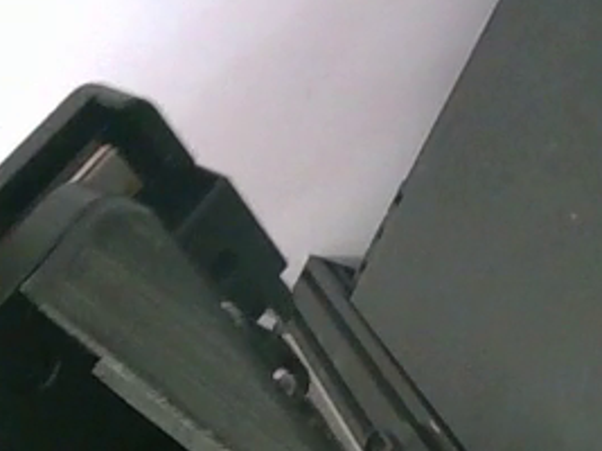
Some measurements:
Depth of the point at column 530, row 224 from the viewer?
49.9 cm
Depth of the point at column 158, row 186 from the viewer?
15.7 cm
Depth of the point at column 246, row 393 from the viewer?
11.3 cm
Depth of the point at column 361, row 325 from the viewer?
62.5 cm
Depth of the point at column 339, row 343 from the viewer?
63.6 cm
